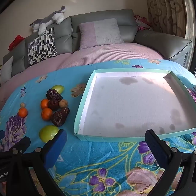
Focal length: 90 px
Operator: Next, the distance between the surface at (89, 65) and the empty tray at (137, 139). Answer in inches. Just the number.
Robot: 15.2
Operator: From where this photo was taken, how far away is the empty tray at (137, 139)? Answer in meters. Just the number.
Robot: 0.135
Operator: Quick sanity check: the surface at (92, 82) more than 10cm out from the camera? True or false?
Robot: true
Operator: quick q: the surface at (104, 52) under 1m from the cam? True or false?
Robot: true
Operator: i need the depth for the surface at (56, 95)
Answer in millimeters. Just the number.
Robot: 260
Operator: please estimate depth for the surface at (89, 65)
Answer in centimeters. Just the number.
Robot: 42.8
